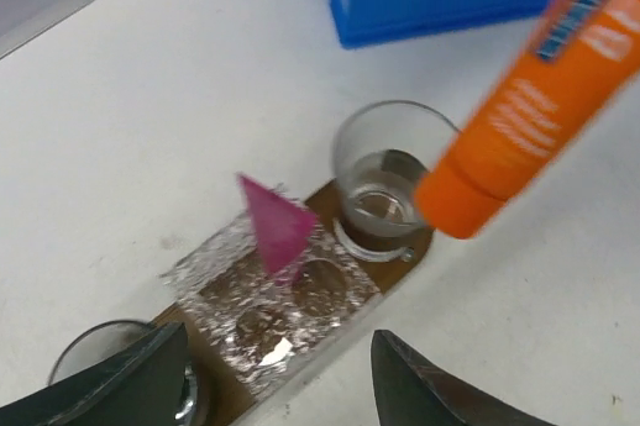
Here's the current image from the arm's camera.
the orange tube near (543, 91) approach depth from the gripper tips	0.04 metres
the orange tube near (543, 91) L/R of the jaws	right
